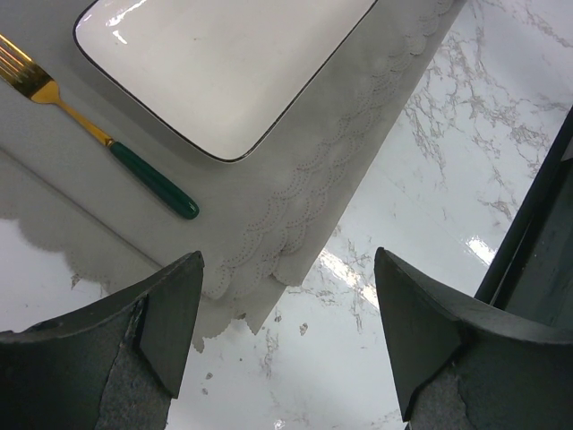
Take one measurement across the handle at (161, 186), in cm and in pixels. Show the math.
Physical size ≈ 8.3 cm
Edges: (112, 143), (196, 216)
Apparent size = √((196 − 112)² + (216 − 143)²) = 111 px
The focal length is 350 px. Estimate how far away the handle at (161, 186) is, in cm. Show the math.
Depth = focal length × physical size ÷ apparent size = 350 × 8.3 ÷ 111 = 26.2 cm
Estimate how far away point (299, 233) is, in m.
0.302
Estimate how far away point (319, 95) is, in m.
0.328
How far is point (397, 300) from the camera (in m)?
0.116
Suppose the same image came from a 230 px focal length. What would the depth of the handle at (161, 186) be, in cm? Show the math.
Depth = focal length × physical size ÷ apparent size = 230 × 8.3 ÷ 111 = 17.2 cm
